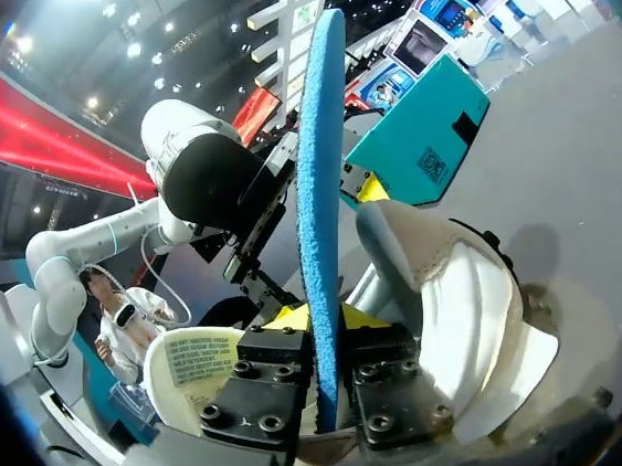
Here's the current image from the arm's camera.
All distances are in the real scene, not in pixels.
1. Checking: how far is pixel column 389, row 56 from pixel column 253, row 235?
I'd say 817.7 cm.
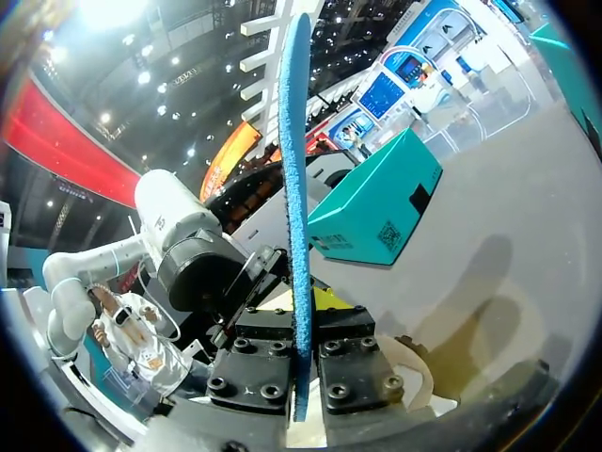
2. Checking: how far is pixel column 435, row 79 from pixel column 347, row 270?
I'd say 624.3 cm.
